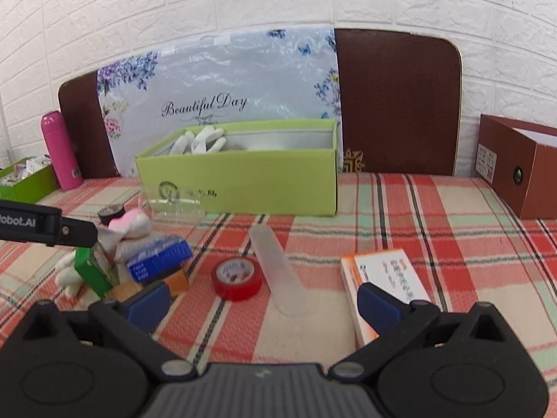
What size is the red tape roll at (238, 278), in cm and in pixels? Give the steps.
Real span ≈ 4.6 cm
Opposite edges: (213, 284), (261, 273)
Span in the image = √((261 − 213)² + (284 − 273)²) = 49 px
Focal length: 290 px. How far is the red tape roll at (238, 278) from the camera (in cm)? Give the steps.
Distance from the camera = focal length × real span / span in the image = 290 × 4.6 / 49 = 27.2 cm
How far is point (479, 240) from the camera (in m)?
0.280
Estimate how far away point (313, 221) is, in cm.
36.3
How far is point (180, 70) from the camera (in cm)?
47.3
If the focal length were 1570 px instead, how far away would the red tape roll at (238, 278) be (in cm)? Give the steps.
Distance from the camera = focal length × real span / span in the image = 1570 × 4.6 / 49 = 147.4 cm
